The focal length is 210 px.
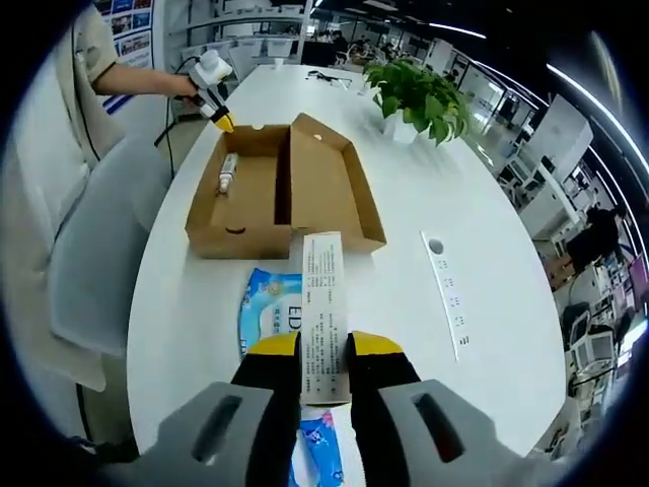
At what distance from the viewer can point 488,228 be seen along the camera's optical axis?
504mm

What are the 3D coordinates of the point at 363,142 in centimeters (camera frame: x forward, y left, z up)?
(60.8, -11.9, 30.2)

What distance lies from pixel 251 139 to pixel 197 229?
28.8cm

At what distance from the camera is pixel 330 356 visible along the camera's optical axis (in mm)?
105

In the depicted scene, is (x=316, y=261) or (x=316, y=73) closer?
(x=316, y=261)

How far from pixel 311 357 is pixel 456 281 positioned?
395 mm

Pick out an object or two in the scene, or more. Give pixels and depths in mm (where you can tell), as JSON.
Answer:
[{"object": "grey chair", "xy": [91, 254]}, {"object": "white printed strip", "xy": [325, 294], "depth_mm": 127}, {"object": "blue soft wipes pack", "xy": [269, 315], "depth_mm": 256}, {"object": "white power strip", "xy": [446, 294], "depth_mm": 359}, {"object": "box", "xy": [274, 188], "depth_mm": 430}]

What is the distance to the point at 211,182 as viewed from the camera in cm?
34.9

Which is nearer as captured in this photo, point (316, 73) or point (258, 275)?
point (258, 275)

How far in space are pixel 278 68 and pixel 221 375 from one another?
5.435 ft

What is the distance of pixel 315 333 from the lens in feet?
0.373

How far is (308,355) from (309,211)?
23.9cm

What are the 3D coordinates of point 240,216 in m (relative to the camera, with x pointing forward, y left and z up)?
(0.376, 0.158, 0.043)

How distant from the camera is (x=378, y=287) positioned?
13.68 inches

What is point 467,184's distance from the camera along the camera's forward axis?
619 mm

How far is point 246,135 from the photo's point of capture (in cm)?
42.7

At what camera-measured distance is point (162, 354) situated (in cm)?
21.6
